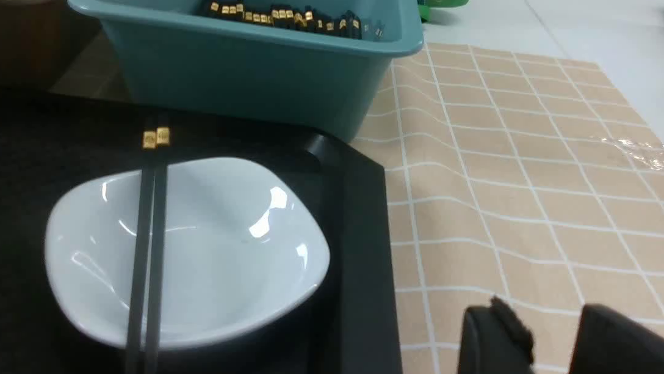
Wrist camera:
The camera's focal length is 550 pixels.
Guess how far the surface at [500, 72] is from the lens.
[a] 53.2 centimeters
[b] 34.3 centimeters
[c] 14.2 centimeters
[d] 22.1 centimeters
a
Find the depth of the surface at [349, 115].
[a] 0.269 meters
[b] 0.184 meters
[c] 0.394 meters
c
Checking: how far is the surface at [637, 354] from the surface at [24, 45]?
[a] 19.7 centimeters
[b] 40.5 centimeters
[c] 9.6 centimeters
b
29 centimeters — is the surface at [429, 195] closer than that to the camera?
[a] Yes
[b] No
b
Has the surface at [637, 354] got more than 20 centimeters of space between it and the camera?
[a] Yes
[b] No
b
